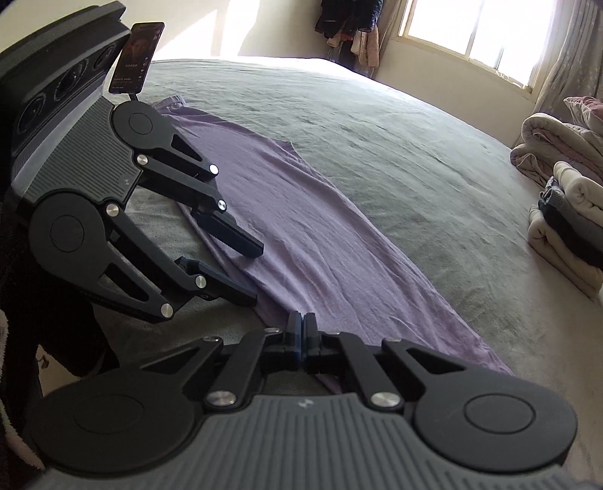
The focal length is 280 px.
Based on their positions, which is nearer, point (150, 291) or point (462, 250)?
point (150, 291)

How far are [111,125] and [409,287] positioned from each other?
0.805 feet

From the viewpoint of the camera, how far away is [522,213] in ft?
1.48

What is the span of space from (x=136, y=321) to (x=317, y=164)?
0.30 metres

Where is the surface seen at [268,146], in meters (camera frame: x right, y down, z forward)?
(-0.049, -0.146, 0.374)

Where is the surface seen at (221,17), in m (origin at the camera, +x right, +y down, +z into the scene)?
(-0.611, -1.736, 1.484)

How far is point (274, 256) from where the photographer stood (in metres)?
0.22

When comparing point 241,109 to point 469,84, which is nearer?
point 241,109

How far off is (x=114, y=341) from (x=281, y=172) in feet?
0.84

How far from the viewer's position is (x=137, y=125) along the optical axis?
5.52 inches

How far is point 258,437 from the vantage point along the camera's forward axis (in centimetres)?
4.5

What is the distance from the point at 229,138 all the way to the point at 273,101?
0.30 metres

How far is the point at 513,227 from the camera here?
0.39 metres

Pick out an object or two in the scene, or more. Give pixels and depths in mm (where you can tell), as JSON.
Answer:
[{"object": "window", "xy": [470, 34]}, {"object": "stand", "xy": [133, 97]}, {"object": "purple shirt", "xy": [320, 234], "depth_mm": 253}]

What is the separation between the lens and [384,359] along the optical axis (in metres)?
0.08

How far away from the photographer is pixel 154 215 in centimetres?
22.9

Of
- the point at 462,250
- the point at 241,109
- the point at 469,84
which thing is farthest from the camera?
the point at 469,84

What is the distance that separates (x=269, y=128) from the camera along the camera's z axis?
1.461ft
